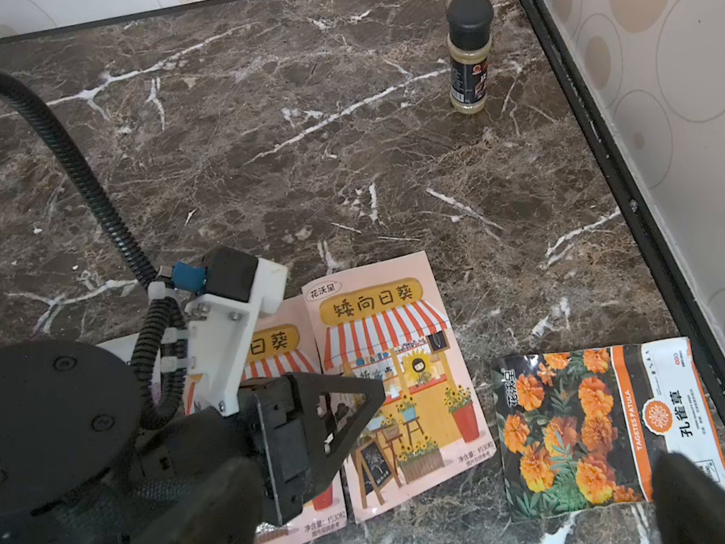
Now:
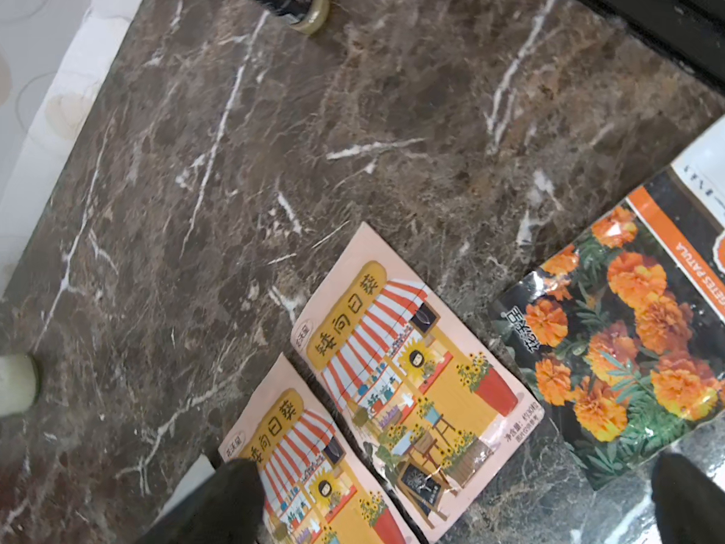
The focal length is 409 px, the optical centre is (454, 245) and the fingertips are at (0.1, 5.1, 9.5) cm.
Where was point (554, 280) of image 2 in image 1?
[546, 368]
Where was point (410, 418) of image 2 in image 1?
[389, 407]
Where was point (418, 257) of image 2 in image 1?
[459, 297]
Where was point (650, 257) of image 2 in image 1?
[608, 389]
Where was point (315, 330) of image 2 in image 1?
[340, 294]
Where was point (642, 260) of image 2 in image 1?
[603, 388]
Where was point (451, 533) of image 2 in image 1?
[379, 515]
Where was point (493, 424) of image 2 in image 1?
[454, 444]
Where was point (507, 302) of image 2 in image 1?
[509, 364]
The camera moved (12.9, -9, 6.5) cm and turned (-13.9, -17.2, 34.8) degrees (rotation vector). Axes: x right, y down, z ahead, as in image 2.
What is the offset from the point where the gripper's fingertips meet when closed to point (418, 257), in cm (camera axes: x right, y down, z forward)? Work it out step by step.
Same point in image 1: (459, 297)
Lens distortion: small
Without the rotation = (459, 297) rotated by (13.9, 17.2, -34.8) degrees = (580, 152)
Disparity in x = 580 − 418 = 162 px
Pixels from centre = 580 − 454 = 126 px
Depth = (focal length × move right − pixels from centre × move ahead) ÷ disparity = (409 × 12.9 − 126 × 6.5) ÷ 162 = (5276.1 − 819) ÷ 162 = 4457.1 ÷ 162 = 27.5 cm
Right of the camera = (x − centre x) × depth ÷ focal length = (418 − 454) × 27.5 ÷ 409 = -2.4 cm
Down from the camera = (y − centre y) × depth ÷ focal length = (257 − 245) × 27.5 ÷ 409 = 0.8 cm
From the fingertips = (right, down, depth) − fingertips = (-2.4, 0.8, 27.5) − (0.1, 5.1, 9.5) = (-2.5, -4.3, 18.0) cm
Would the fingertips close on that exact spot? no
